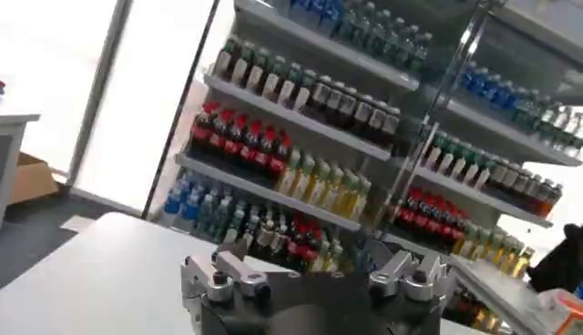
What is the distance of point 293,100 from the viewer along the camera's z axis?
134.2cm

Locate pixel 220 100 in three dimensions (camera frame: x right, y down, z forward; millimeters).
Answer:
(-372, -369, 1564)

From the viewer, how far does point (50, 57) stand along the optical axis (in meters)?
1.734

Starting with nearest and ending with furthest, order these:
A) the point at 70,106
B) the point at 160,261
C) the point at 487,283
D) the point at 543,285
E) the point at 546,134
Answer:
the point at 160,261
the point at 487,283
the point at 543,285
the point at 546,134
the point at 70,106

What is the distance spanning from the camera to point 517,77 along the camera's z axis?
161.3cm

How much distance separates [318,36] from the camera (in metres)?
1.260

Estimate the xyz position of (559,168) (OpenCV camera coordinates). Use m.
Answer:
(1.677, -0.016, 1.870)

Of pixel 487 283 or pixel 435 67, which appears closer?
pixel 487 283

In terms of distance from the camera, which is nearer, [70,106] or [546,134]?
[546,134]

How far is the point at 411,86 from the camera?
138.3cm

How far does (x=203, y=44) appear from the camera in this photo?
1.117m

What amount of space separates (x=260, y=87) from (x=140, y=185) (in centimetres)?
111.7

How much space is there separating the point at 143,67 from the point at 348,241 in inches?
60.47

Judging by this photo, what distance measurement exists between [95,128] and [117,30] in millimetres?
595

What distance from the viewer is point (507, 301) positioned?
1018 millimetres

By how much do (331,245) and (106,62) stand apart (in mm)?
1637

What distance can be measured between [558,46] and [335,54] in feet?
3.567

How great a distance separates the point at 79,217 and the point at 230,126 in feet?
3.861

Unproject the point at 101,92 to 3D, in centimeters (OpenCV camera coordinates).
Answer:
(-112.9, -46.8, 176.4)

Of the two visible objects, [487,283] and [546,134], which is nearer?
[487,283]

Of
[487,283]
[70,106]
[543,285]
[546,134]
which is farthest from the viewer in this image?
[70,106]

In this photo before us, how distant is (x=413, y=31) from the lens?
4.454 feet

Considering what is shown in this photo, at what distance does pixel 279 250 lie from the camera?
1.401 meters
